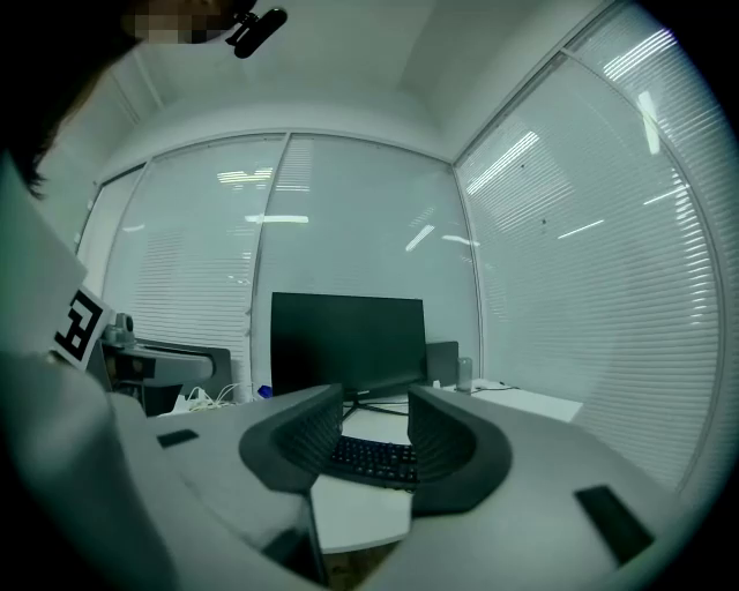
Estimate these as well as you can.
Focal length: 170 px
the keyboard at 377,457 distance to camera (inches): 13.4
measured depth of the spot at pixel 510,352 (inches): 30.7
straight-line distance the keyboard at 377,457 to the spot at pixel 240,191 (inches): 51.6
